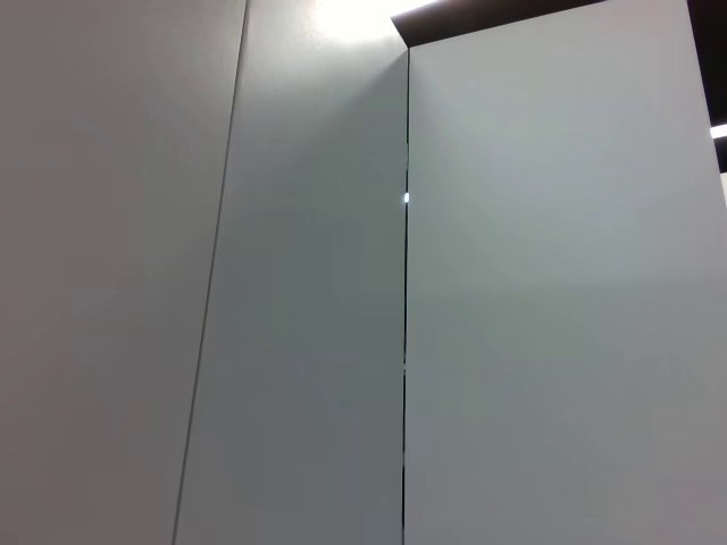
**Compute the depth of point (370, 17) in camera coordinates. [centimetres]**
93.4 centimeters

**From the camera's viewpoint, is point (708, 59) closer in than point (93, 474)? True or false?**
false

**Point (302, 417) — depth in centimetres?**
64.3 centimeters

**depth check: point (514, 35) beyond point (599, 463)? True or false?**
true

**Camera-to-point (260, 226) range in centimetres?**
61.6 centimeters

